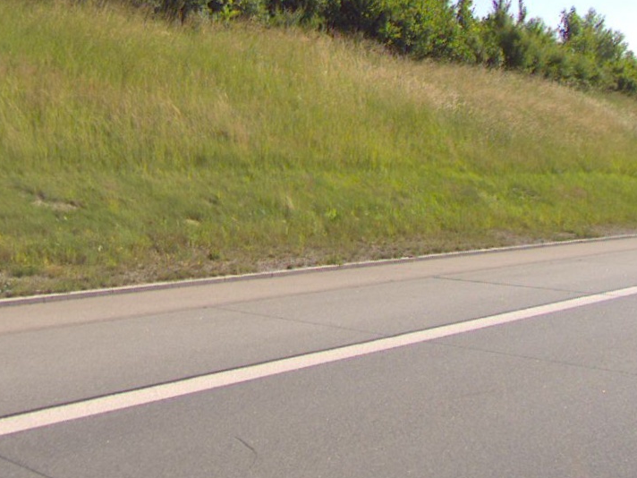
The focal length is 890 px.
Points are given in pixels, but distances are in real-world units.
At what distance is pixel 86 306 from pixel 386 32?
29.2 metres

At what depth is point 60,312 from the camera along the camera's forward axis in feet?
30.9

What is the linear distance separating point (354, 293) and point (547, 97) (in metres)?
33.5

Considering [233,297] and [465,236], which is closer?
[233,297]

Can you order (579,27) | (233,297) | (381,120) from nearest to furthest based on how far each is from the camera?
(233,297) < (381,120) < (579,27)

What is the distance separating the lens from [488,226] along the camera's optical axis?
855 inches

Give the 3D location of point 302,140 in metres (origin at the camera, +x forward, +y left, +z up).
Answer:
(22.24, 0.41, 2.31)

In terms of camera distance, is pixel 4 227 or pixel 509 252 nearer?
pixel 4 227

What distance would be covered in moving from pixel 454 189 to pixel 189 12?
995 centimetres

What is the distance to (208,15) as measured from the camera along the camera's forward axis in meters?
28.4

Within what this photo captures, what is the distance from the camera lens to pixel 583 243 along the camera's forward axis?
22206 mm

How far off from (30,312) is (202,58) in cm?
1649

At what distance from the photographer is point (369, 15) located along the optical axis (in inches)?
1445

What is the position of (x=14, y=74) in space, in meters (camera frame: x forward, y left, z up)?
(17.92, 6.37, 3.33)

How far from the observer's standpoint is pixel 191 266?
12.7 m

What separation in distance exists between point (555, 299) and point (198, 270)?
4553 mm

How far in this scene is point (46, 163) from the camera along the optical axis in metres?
14.9

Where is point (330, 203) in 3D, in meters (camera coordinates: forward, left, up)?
(19.04, -0.19, 0.71)

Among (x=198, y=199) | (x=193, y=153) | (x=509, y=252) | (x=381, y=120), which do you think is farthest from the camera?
(x=381, y=120)

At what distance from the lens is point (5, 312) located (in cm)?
916

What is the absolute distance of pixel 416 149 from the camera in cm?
2628

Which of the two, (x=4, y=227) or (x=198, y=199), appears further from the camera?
(x=198, y=199)

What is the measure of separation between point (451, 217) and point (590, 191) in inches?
385
